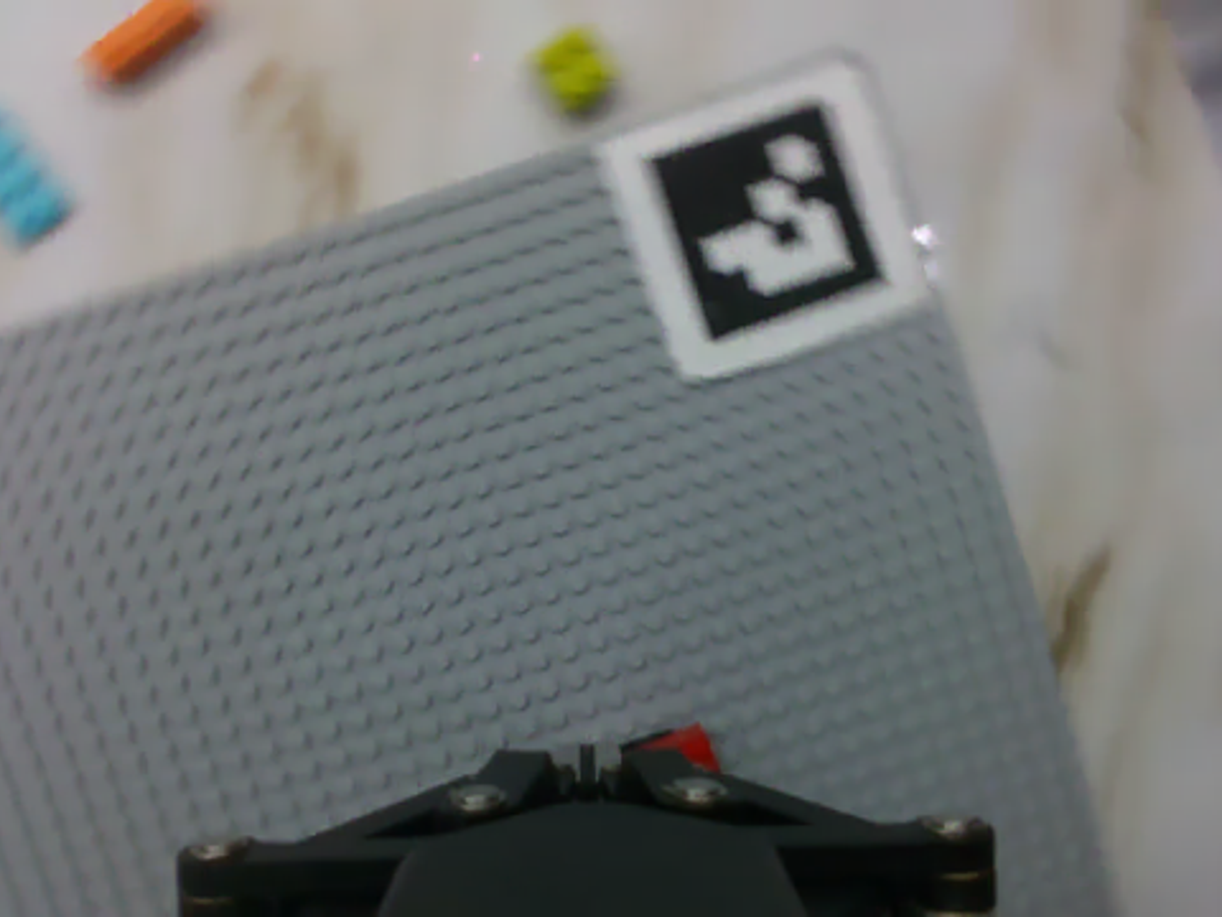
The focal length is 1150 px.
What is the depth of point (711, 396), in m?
0.30
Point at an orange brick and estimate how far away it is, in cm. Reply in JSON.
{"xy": [143, 39], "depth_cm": 27.9}
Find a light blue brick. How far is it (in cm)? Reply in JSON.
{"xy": [3, 174], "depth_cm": 28.2}
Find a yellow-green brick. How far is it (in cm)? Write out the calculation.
Position in the image: (579, 72)
Endpoints: (543, 98), (604, 52)
Span in the image = sqrt((604 - 543)**2 + (98 - 52)**2) = 76 px
Physical span ~ 1.9 cm
Depth = focal length * physical span / span in the image = 1150 * 1.9 / 76 = 28.8 cm
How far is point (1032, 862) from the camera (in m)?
0.31
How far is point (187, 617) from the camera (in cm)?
28.8
